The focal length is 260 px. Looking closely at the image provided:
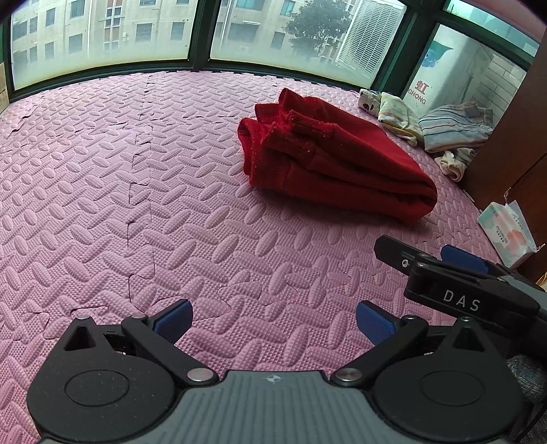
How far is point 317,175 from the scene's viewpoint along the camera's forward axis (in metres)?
0.242

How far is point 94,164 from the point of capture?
24.0 centimetres

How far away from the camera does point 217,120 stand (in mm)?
357

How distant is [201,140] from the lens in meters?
0.309

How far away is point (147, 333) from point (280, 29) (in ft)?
2.509

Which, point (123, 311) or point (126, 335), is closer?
point (126, 335)

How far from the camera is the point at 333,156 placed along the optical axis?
0.778 ft

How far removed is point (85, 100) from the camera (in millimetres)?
331

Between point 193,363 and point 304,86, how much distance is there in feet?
2.259

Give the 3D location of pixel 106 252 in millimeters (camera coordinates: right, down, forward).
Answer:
(-142, 10, 180)

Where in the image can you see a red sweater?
(335, 160)

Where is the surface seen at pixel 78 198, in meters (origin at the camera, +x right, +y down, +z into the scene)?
(-0.205, -0.044, 0.205)

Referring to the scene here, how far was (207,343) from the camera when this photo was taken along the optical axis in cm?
16.0

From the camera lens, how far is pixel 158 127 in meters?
0.312

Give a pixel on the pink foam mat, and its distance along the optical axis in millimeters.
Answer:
(102, 191), 219 millimeters

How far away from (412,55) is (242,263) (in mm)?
898

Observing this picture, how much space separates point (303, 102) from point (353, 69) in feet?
2.110

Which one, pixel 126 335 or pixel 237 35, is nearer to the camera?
pixel 126 335
